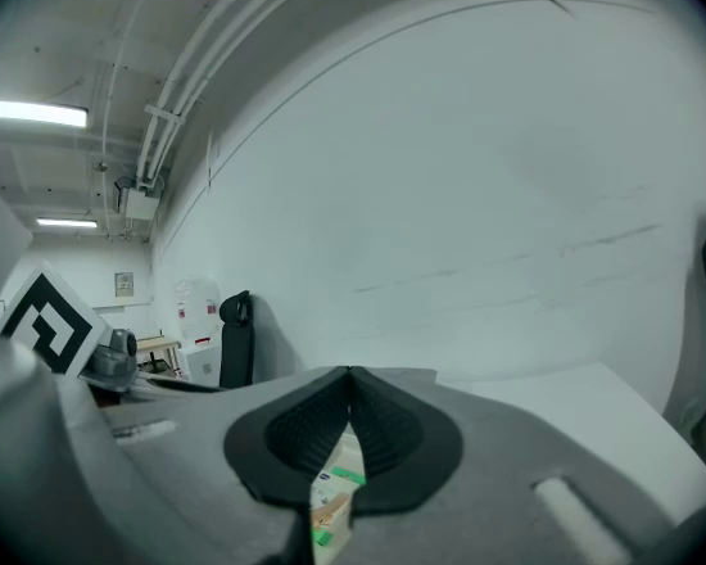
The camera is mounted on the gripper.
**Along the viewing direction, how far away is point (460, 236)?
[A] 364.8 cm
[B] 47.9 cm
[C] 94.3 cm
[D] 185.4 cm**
B

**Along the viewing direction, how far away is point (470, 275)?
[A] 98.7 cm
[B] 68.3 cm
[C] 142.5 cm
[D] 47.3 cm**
D

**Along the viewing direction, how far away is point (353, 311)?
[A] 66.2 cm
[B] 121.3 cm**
A

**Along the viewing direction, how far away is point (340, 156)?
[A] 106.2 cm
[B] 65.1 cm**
B

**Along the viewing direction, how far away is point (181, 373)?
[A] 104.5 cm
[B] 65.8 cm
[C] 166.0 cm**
A

